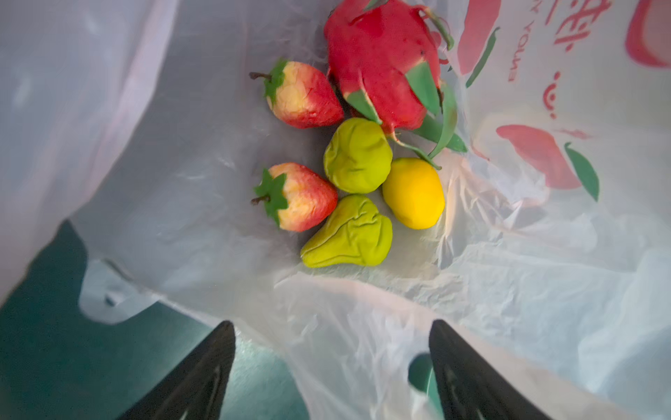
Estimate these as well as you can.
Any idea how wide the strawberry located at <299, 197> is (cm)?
Looks like 6.1 centimetres.
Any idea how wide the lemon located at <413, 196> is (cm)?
Looks like 6.1 centimetres.
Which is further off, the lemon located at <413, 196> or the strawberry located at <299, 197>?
The lemon sits farther back.
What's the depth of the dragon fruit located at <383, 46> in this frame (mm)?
That's 185 millimetres.
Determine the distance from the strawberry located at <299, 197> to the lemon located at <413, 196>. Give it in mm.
About 128 millimetres apart.
